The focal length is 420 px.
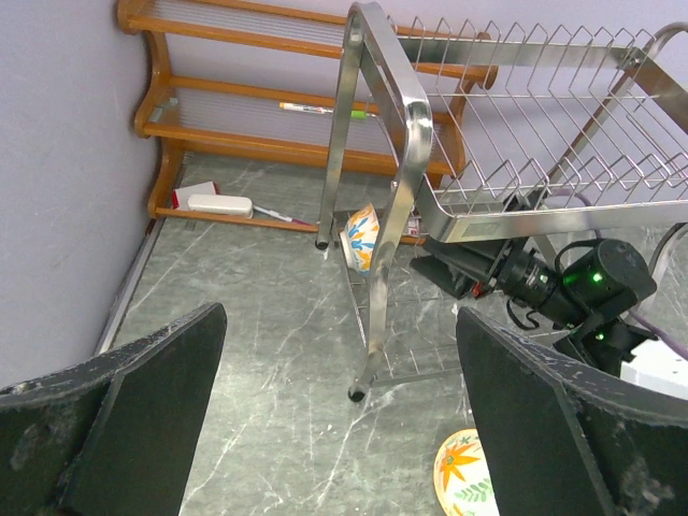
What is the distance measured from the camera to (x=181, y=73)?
2.266 feet

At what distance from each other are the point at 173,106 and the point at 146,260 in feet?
0.833

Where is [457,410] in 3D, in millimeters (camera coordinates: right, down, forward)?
(165, 215, 603)

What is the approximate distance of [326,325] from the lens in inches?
25.56

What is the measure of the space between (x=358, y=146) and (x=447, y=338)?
37.0 cm

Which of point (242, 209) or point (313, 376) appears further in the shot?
point (242, 209)

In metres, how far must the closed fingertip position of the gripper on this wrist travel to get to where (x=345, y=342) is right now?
0.500

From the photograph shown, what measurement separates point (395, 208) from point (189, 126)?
0.558m

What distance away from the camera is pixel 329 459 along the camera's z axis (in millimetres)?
542

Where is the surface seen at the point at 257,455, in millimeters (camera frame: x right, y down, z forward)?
(-109, 247, 532)

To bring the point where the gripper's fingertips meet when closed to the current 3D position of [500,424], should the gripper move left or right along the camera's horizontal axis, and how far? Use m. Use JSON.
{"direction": "right", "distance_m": 0.041}

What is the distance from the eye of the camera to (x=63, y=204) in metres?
0.477

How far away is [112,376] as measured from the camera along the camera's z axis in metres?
0.078

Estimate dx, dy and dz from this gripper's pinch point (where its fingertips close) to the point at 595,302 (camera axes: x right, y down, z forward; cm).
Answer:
(26.7, 2.6, 29.5)

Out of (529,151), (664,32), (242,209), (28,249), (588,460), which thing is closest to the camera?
(588,460)

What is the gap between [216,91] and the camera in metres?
0.699

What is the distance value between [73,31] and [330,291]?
46.6 centimetres

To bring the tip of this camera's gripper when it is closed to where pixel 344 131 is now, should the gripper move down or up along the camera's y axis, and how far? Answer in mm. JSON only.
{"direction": "up", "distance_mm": 179}

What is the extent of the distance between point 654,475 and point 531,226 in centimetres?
29.5

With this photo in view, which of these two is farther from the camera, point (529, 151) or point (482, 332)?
point (529, 151)

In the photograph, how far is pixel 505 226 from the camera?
0.323 metres

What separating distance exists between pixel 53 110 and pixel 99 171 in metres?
0.115

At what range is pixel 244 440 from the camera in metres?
0.540

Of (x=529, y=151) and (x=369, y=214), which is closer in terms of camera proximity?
(x=369, y=214)

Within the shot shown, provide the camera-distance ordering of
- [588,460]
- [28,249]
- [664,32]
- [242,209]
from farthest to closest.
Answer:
[242,209], [664,32], [28,249], [588,460]

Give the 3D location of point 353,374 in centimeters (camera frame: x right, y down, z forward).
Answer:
(1.5, 16.5, 61.1)

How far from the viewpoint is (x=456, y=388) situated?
0.621 m
